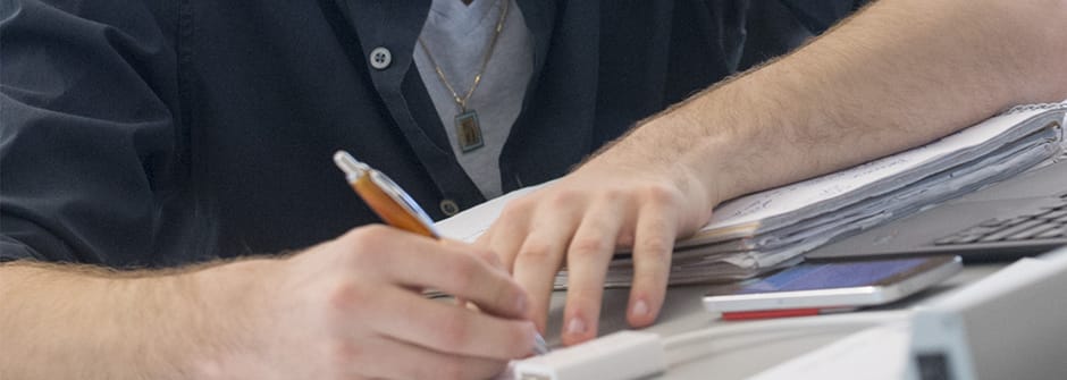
**Question:** Need the phone screen at column 833, row 276's length. Reply in plain English.
**Answer:** Somewhere around 3.7 inches.

**Question:** Estimate the true distance between the phone screen at column 833, row 276 and the smartphone at column 829, row 286. Reply in plain English.
**Answer:** Roughly 1.1 inches in a straight line.

**Question:** In this picture, how far from the camera is the smartphone at column 829, row 286? Reply in plain English.
**Answer:** Around 34.9 inches.

